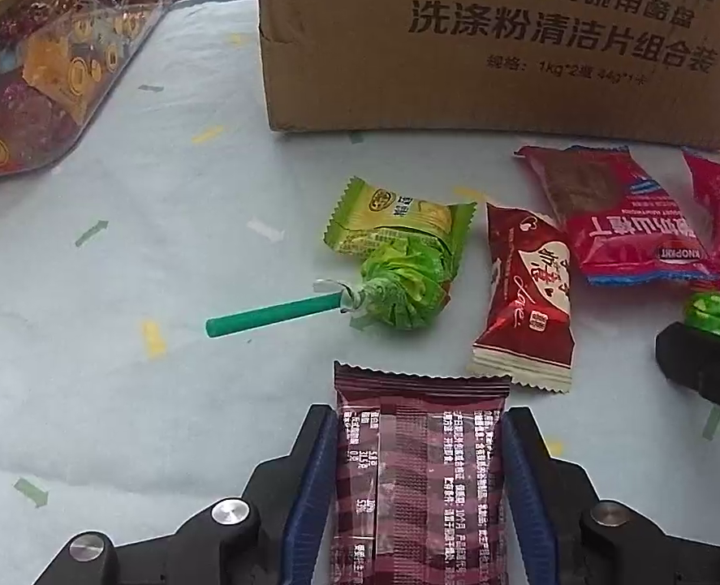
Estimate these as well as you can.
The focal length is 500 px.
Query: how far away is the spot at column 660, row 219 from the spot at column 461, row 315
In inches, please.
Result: 3.0 in
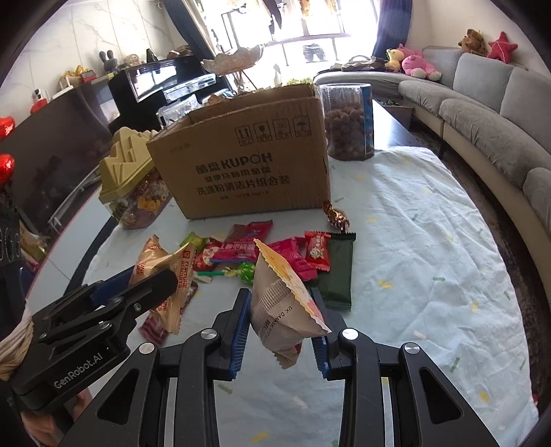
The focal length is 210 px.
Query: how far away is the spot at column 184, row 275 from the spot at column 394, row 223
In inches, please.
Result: 9.4 in
